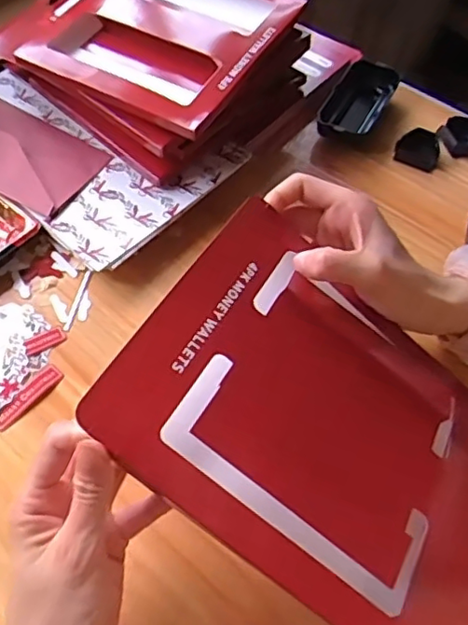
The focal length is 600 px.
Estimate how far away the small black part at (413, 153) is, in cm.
56.7
